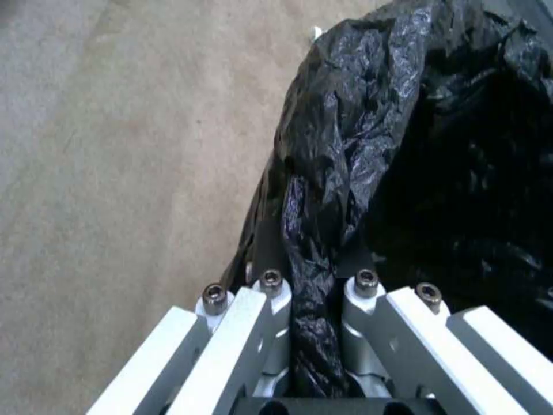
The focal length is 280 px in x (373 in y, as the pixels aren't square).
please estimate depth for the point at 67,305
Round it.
0.37 metres
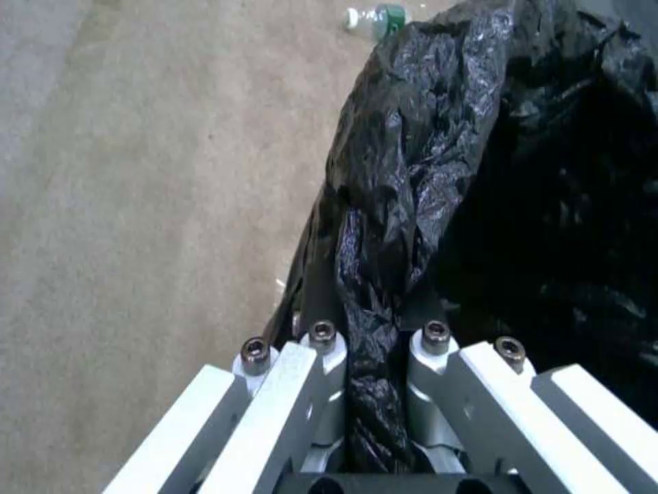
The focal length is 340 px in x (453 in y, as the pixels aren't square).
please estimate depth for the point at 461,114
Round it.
0.12 metres
